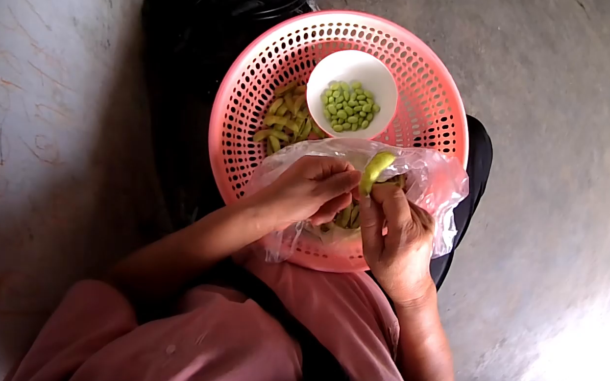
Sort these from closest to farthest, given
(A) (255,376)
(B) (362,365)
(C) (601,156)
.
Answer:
(A) (255,376) → (B) (362,365) → (C) (601,156)

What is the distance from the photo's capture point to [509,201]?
759 mm

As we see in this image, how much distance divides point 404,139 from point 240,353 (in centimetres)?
39.5

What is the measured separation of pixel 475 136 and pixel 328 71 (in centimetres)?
24.2

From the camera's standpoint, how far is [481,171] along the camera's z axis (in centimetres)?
40.8

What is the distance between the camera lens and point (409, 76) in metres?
0.407

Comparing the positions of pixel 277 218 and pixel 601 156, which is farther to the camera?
pixel 601 156

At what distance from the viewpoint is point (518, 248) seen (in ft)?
2.451

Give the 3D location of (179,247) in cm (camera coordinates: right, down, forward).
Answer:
(-13.7, 6.5, 30.7)

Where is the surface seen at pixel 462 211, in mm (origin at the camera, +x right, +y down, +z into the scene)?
(231, 37, 402)

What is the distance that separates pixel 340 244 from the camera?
0.378 m

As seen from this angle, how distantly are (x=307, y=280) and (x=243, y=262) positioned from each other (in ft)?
0.272

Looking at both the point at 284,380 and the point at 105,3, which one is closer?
the point at 284,380

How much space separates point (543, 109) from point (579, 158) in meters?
0.267

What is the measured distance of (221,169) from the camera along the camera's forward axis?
1.159 ft

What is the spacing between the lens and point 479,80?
0.779m

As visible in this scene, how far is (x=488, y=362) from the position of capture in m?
0.740

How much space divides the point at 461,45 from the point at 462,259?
66.3 cm

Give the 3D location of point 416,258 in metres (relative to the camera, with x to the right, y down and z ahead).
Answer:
(0.100, 0.064, 0.259)

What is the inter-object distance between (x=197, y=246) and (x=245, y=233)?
0.055 metres

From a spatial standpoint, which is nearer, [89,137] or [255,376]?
[255,376]

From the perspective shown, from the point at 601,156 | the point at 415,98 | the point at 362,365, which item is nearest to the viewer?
the point at 362,365

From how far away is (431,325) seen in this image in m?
0.297
